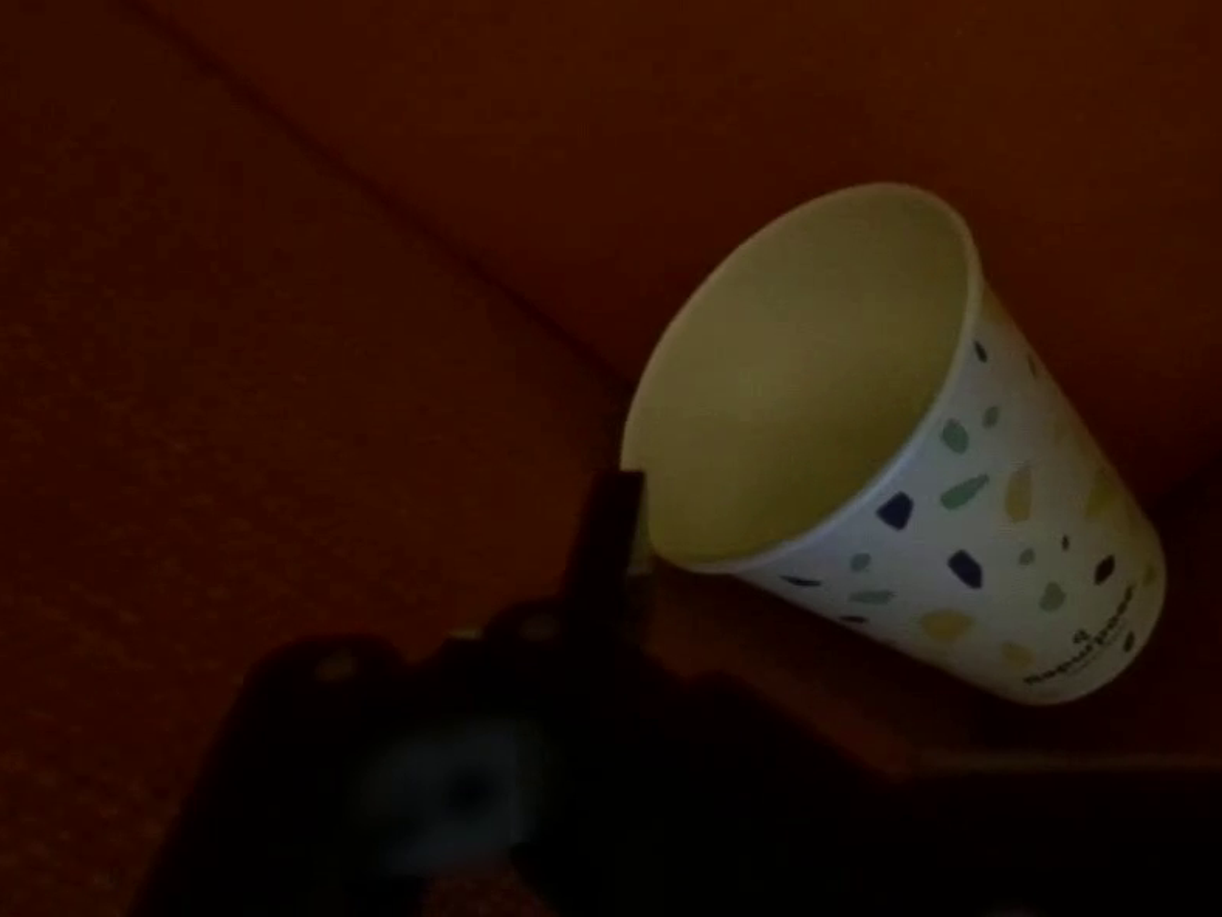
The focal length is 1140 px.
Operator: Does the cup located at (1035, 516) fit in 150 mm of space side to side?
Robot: yes
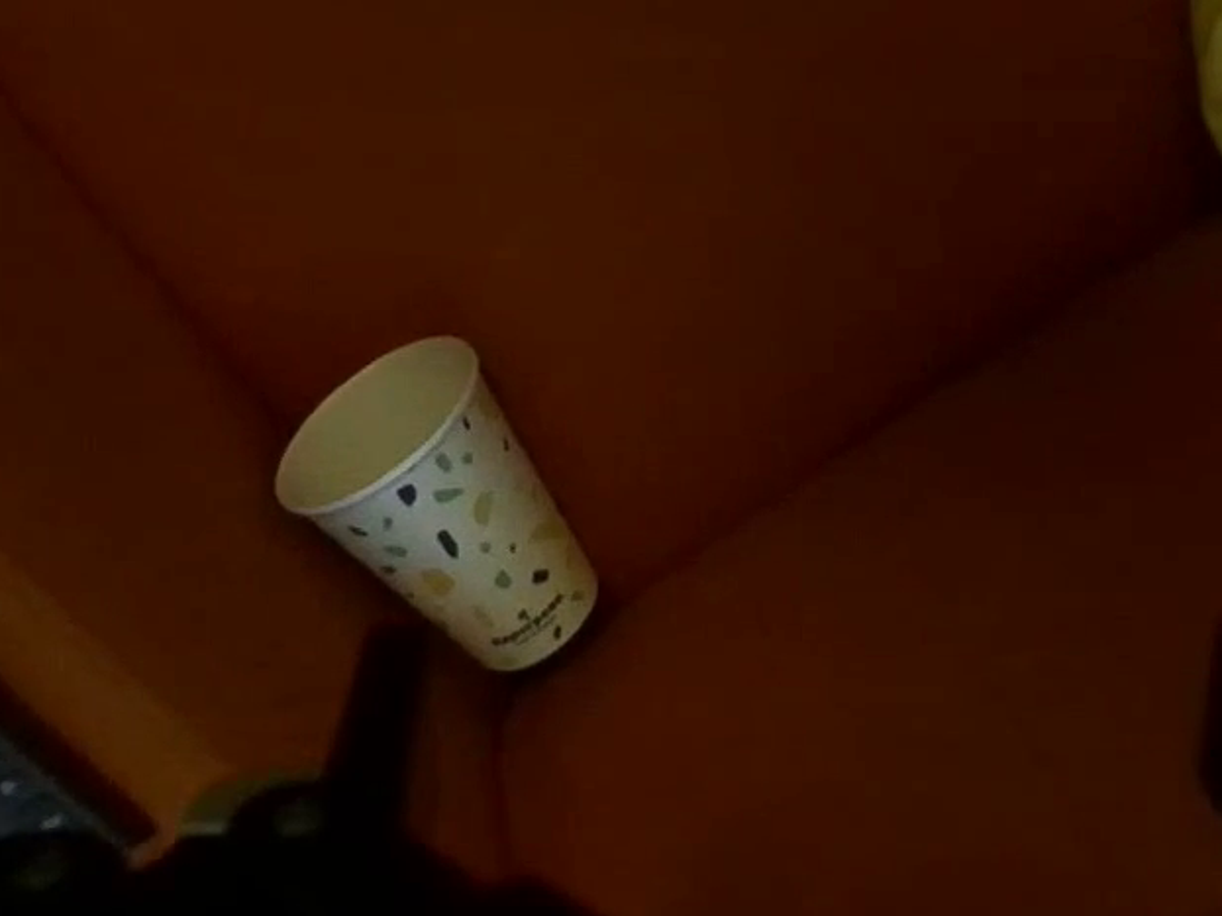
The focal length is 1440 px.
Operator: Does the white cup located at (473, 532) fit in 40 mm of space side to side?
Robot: no
